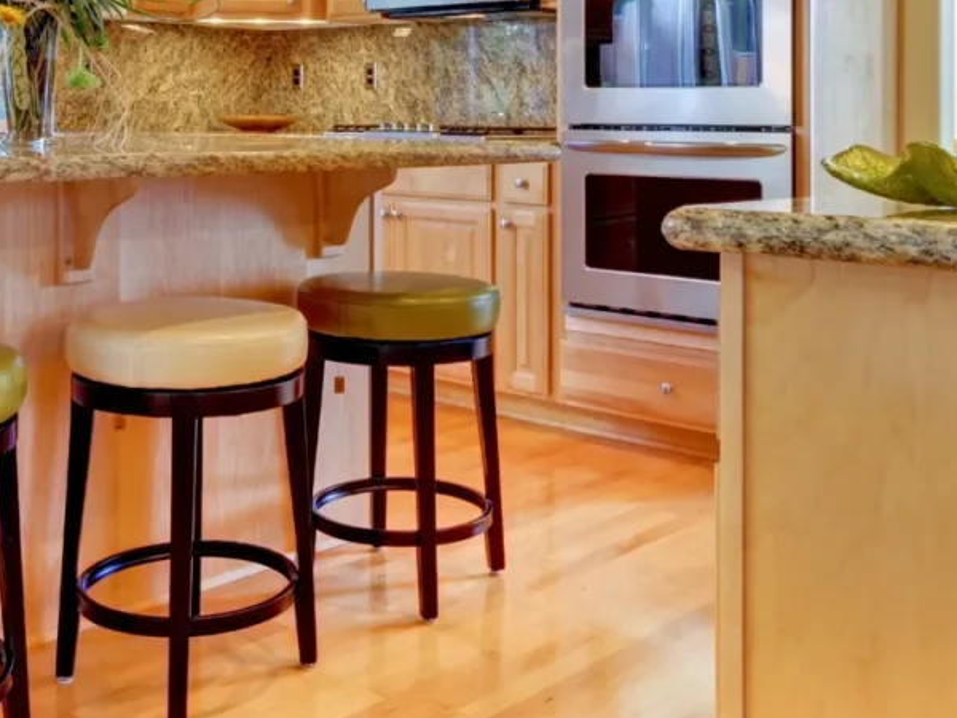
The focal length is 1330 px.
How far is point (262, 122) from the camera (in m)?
4.91
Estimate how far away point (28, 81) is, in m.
2.37
